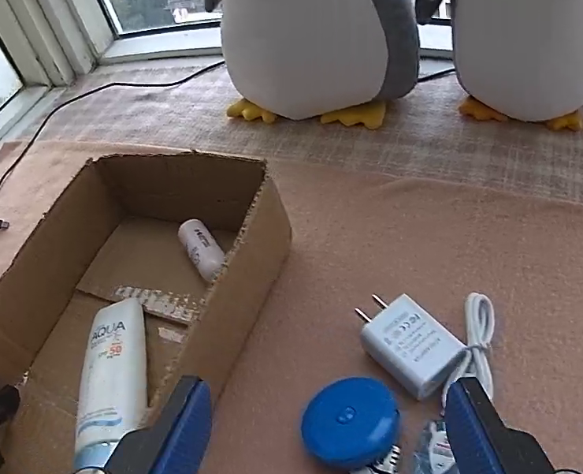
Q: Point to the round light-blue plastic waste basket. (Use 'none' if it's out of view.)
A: none
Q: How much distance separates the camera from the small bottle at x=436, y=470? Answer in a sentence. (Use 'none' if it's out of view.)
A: The small bottle at x=436, y=470 sits about 19.8 cm away.
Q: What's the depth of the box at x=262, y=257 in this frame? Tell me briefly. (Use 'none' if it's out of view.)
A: Roughly 28.4 cm.
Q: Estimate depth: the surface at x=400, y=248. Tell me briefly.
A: 30.7 cm from the camera.
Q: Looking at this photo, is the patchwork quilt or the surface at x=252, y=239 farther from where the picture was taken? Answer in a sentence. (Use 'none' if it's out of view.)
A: none
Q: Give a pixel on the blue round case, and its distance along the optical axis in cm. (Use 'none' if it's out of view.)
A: x=350, y=419, 22.3 cm
